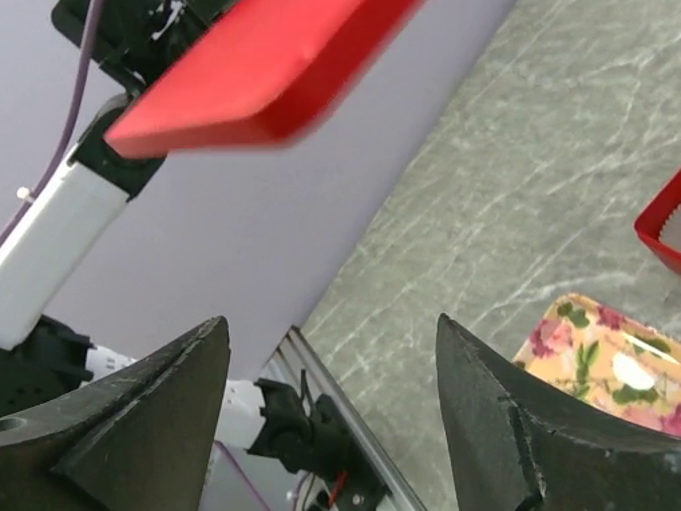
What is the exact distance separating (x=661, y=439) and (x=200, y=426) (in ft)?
0.302

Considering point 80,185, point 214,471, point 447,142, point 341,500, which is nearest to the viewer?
point 80,185

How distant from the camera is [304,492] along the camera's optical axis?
69.5 cm

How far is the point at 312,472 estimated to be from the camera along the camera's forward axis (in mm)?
637

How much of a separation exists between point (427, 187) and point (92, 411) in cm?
76.9

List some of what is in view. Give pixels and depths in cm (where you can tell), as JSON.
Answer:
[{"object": "lid", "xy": [300, 39]}, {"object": "tray", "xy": [606, 348], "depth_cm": 47.2}]

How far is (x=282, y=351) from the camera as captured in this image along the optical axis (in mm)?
918

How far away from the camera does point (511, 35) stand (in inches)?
32.77

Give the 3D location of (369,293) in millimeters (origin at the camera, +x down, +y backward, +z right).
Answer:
(58, -805, 45)

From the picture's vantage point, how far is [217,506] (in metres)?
0.857

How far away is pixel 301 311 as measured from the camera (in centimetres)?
92.7

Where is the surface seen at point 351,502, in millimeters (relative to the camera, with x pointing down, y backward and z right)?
(294, -620, 13)

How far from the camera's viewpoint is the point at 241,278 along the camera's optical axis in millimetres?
867

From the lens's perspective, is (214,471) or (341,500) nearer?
(341,500)

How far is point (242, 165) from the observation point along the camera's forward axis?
810 mm

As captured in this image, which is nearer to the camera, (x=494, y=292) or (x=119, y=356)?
(x=119, y=356)

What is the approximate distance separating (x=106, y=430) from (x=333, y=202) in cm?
81.6

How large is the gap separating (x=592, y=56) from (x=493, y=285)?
1.072 ft
